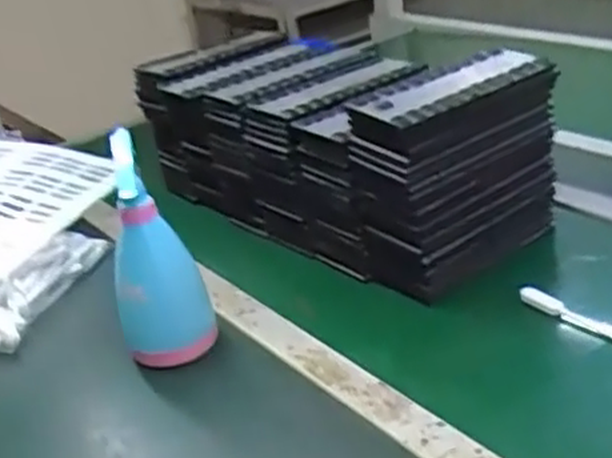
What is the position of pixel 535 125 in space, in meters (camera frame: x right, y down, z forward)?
(0.218, -0.098, 0.759)

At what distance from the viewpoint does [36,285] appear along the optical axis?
2.787ft

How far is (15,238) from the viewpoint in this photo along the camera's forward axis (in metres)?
0.878

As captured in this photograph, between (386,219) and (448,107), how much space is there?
0.116 m

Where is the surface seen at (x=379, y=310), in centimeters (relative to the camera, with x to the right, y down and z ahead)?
(7.1, 8.0, 77.5)

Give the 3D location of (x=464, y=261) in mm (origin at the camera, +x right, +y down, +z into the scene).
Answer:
(155, 32, 777)

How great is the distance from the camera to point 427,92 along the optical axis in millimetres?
716

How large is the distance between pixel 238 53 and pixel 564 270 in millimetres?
468

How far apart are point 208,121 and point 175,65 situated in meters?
0.152

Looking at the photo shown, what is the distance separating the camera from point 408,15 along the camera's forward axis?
1.636m

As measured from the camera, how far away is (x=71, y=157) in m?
1.011

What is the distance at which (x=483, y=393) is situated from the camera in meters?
0.650

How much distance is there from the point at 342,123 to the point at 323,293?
0.192 m

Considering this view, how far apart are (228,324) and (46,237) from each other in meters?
0.248

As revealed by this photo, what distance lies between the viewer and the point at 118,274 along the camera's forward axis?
697 millimetres

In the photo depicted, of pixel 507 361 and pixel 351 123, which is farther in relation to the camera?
pixel 351 123

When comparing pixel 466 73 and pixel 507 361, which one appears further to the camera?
pixel 466 73

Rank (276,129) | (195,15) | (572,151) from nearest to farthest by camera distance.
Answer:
(276,129) → (572,151) → (195,15)

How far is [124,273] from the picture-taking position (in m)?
0.697

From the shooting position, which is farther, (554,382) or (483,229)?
(483,229)

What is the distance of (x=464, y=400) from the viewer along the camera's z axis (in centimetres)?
65.3

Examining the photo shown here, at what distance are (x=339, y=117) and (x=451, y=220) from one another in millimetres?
147

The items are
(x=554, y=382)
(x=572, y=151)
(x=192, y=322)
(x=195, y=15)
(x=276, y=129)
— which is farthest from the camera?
(x=195, y=15)
